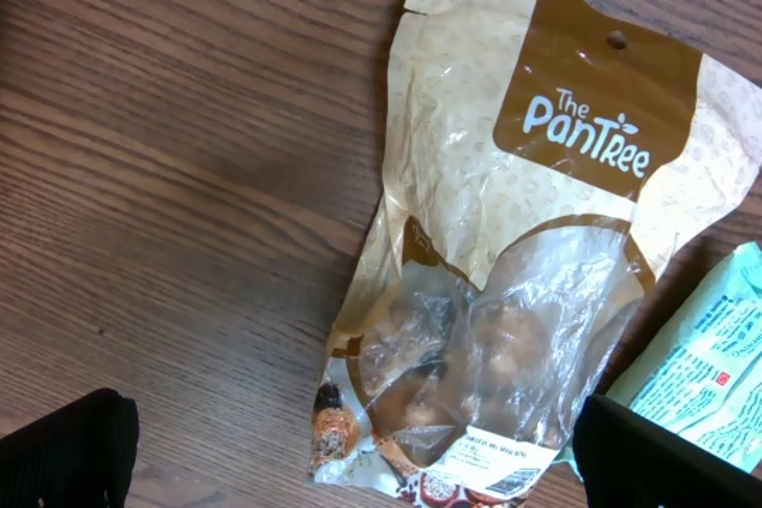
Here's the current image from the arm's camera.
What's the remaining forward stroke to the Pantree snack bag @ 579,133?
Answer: That'd be 8.9 centimeters.
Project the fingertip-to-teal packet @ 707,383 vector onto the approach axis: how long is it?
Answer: The teal packet @ 707,383 is 7.4 centimeters ahead.
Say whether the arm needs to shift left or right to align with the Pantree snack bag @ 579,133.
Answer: Right, I think.
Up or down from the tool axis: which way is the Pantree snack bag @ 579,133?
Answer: It's up in the gripper's frame.
